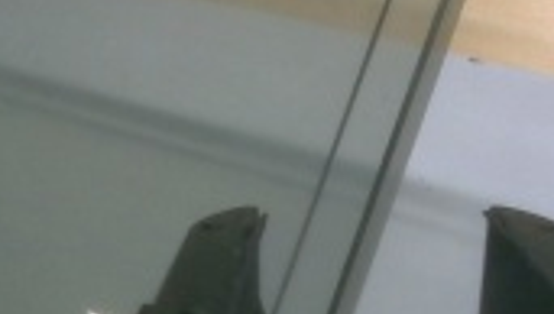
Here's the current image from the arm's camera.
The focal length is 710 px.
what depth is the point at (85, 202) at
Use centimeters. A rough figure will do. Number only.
21
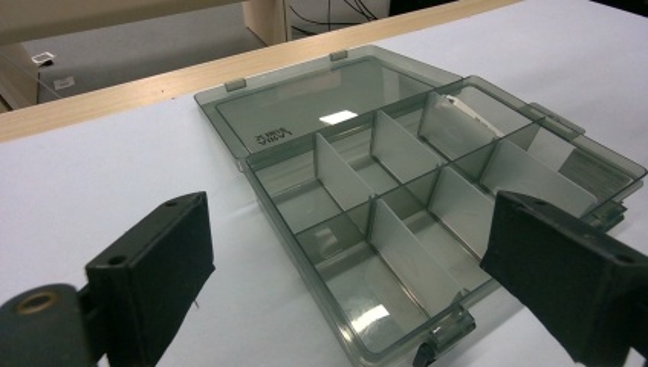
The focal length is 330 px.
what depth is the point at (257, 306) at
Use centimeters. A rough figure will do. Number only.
18
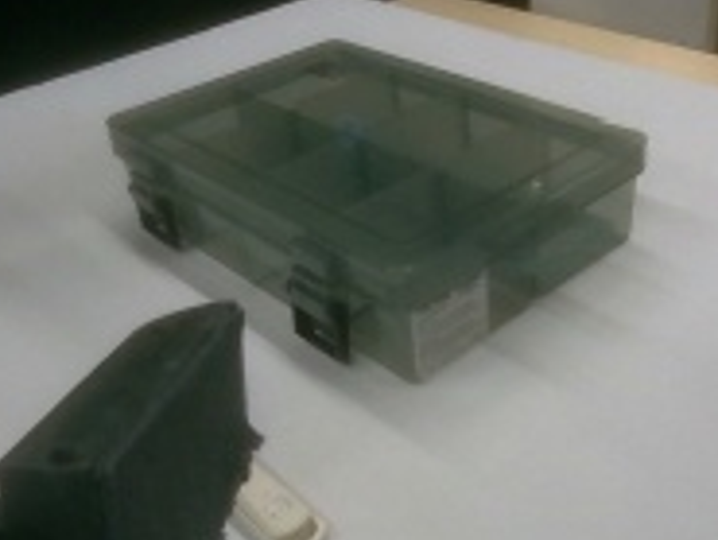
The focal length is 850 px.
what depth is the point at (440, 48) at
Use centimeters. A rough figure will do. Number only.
56
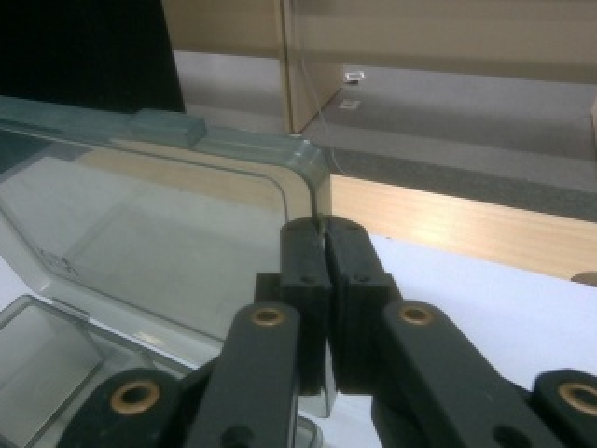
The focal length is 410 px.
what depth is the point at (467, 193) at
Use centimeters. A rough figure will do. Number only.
143
